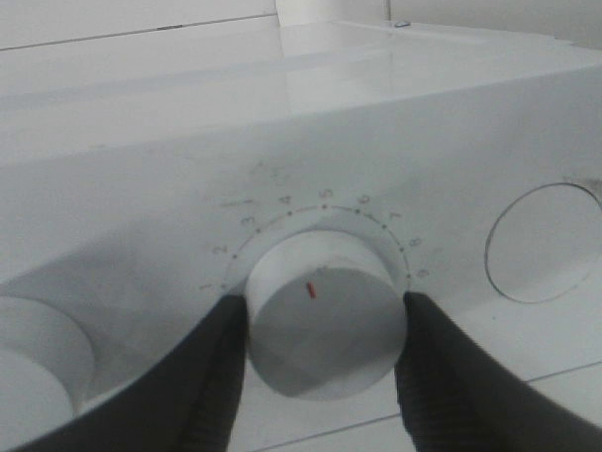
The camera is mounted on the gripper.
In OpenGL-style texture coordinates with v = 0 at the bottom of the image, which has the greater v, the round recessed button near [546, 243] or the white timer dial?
the round recessed button

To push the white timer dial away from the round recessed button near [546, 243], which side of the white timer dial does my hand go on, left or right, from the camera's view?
right

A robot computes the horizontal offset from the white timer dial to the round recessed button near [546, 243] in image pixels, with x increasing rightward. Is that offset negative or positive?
positive

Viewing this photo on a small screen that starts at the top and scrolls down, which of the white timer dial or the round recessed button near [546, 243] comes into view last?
the white timer dial

